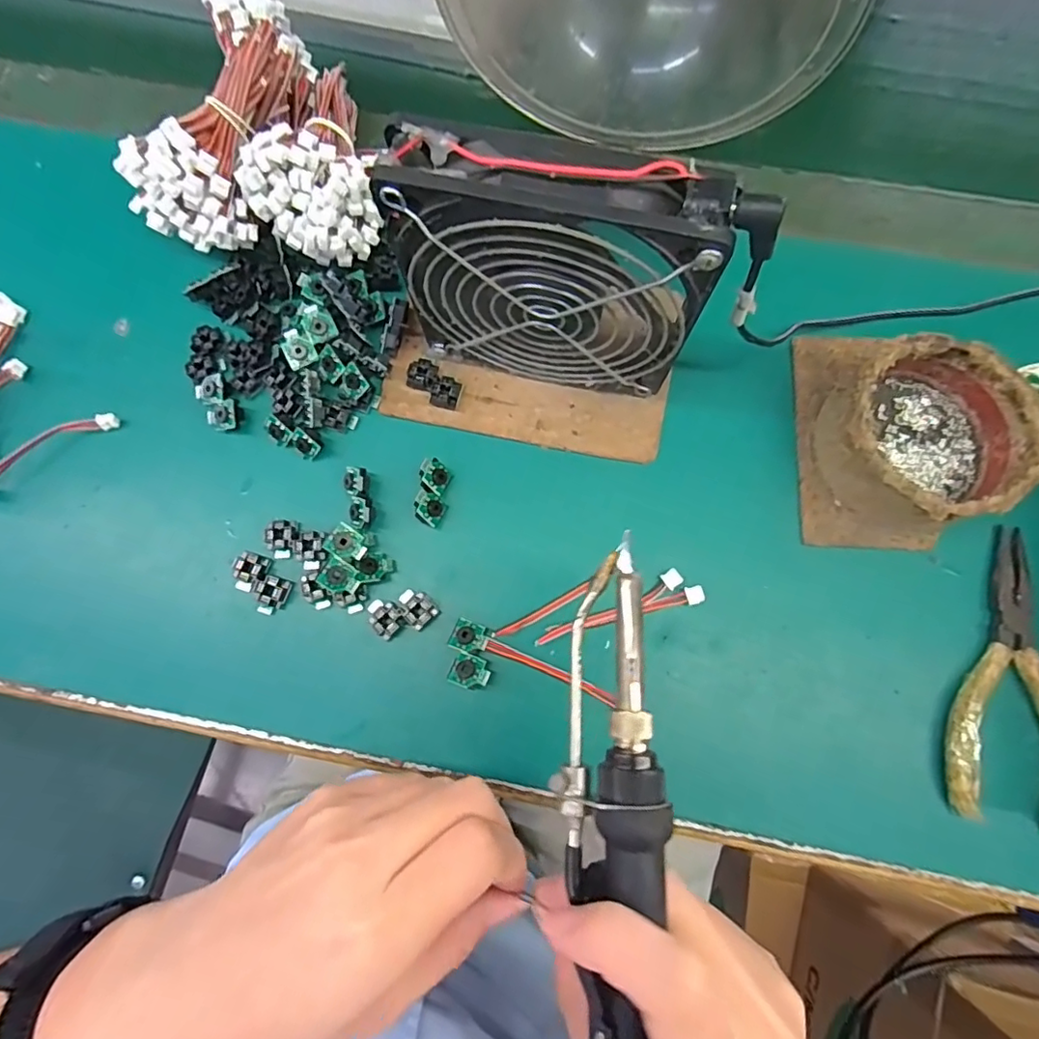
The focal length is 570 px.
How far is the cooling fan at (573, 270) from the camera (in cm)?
23.4
